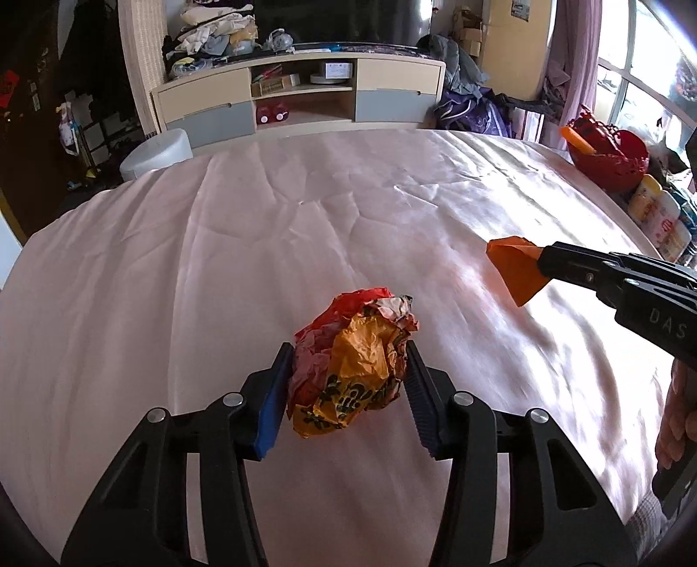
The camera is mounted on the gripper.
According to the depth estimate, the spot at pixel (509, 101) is 1113 millimeters from the camera.
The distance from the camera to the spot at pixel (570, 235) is 213 millimeters.
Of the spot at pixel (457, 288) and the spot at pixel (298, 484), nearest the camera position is the spot at pixel (298, 484).
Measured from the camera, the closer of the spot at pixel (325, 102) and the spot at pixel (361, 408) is the spot at pixel (361, 408).
